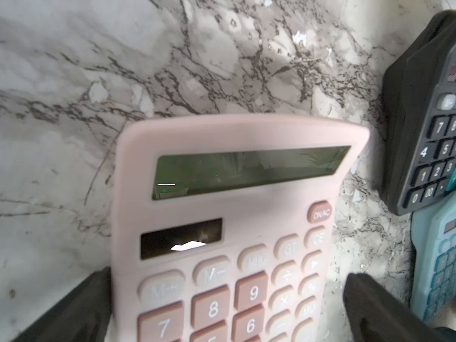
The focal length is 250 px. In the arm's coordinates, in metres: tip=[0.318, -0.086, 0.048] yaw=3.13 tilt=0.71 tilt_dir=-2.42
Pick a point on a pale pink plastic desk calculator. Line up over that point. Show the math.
Pale pink plastic desk calculator: at (227, 217)
Going straight down, the gripper lands at: (220, 276)
Offset right in the picture ≈ 0.001 m
Offset up in the picture ≈ 0.024 m
Picture right, in the arm's axes = (cos(yaw), sin(yaw)) = (cos(3.13), sin(3.13)) = (-1.000, 0.012)
Picture up, in the arm's axes = (-sin(yaw), cos(yaw)) = (-0.012, -1.000)
Move = offset right × picture right + offset up × picture up = 0.001 × (-1.000, 0.012) + 0.024 × (-0.012, -1.000) = (-0.001, -0.024) m
Target = tip + move = (0.318, -0.086) + (-0.001, -0.024) = (0.317, -0.110) m
Distance to move = √((-0.001)² + (-0.024)²) = 0.024 m
Lined up already (within 0.02 m)? 0.024 ≥ 0.02, so no
